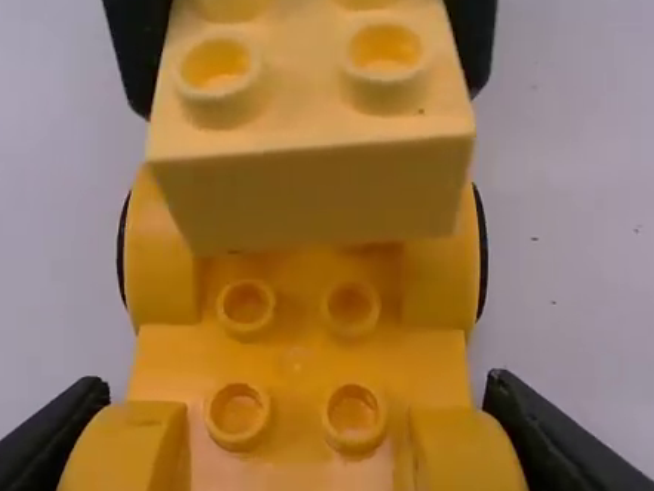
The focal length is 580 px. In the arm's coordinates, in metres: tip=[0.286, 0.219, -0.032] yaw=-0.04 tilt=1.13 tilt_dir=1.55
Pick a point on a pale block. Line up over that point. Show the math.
Pale block: at (309, 181)
Where the gripper would land: (293, 407)
Error right in the picture ~ 0.005 m
Error up in the picture ~ 0.006 m
Picture right, in the arm's axes = (cos(yaw), sin(yaw)) = (cos(-0.04), sin(-0.04)) = (0.999, -0.040)
Picture up, in the arm's axes = (-sin(yaw), cos(yaw)) = (0.040, 0.999)
Move = error right * picture right + error up * picture up = 0.005 * (0.999, -0.040) + 0.006 * (0.040, 0.999) = (0.005, 0.006) m
New position = tip + move = (0.286, 0.219) + (0.005, 0.006) = (0.291, 0.225) m
Length of the move = sqrt(0.005**2 + 0.006**2) = 0.008 m
Lined up before moving (within 0.02 m)? 0.008 < 0.02, so yes
